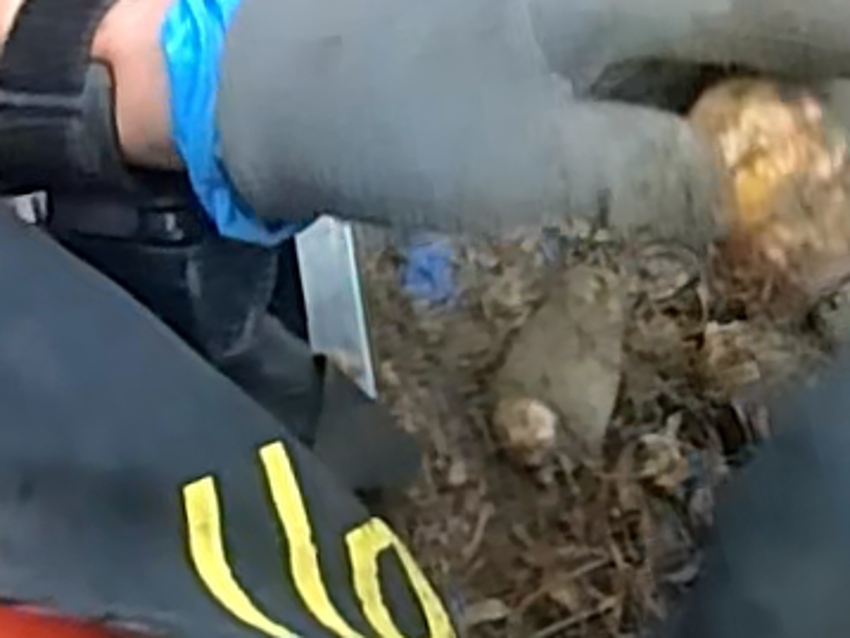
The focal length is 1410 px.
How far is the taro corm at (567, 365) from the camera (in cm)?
47.0
